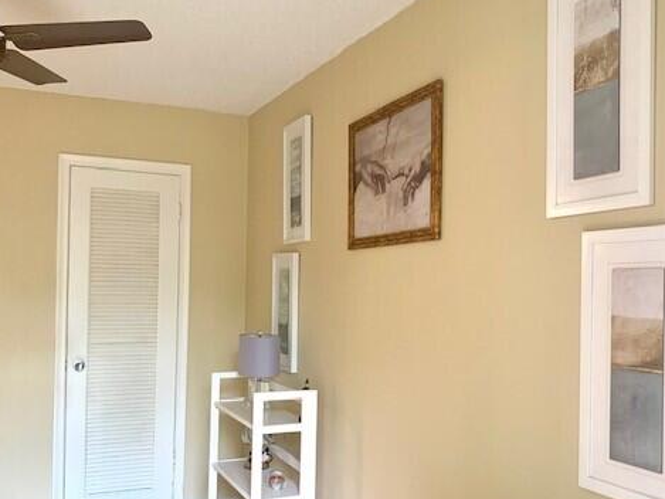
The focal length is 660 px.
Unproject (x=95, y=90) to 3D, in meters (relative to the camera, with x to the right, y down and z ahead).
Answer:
(-1.36, -0.91, 3.83)

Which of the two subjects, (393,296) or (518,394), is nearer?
(518,394)

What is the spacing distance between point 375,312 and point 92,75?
81.0 inches

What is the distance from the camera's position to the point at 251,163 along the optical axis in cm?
431

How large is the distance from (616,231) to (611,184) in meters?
0.12

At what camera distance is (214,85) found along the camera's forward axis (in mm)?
3705

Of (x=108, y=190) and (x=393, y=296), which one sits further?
(x=108, y=190)

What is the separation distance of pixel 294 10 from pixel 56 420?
2680 mm

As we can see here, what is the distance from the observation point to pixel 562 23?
1.79 metres

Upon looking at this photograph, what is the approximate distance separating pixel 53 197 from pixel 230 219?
1070mm

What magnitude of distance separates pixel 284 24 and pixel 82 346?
2.24 m

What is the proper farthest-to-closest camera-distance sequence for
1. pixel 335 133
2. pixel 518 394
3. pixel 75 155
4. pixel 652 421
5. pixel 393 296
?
1. pixel 75 155
2. pixel 335 133
3. pixel 393 296
4. pixel 518 394
5. pixel 652 421

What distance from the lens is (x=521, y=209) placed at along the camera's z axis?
1.92m

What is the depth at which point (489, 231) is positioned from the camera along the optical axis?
6.71 ft

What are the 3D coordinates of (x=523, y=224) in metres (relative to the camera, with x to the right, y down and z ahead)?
(0.55, -0.07, 1.90)

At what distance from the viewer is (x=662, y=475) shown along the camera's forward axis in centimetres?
143

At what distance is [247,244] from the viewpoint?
4.32 m

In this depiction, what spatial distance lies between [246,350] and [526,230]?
1.68 meters

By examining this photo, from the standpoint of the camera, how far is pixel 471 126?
216 centimetres

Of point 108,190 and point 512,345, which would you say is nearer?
point 512,345

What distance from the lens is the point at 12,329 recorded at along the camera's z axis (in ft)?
12.2

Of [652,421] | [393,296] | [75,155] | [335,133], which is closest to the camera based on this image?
[652,421]

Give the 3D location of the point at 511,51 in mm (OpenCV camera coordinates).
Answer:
(531, -586, 1995)
